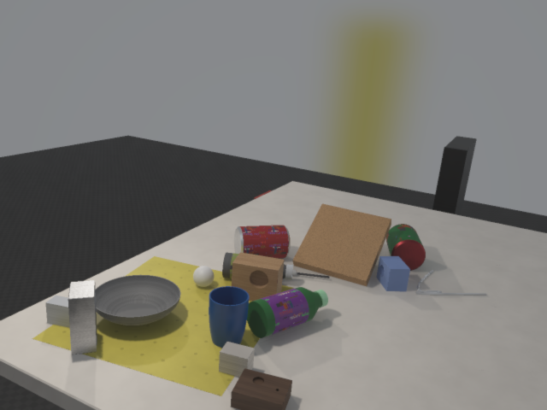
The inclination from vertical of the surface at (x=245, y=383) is 90 degrees.
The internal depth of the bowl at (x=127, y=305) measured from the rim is 36 millimeters.
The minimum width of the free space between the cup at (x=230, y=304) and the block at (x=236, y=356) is 25 millimeters.
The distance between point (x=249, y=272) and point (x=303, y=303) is 127 millimeters.
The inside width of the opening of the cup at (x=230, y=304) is 58 millimeters.
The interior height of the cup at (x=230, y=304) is 73 millimeters.
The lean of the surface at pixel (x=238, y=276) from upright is 0 degrees.
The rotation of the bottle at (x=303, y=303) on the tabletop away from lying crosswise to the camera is 37 degrees.
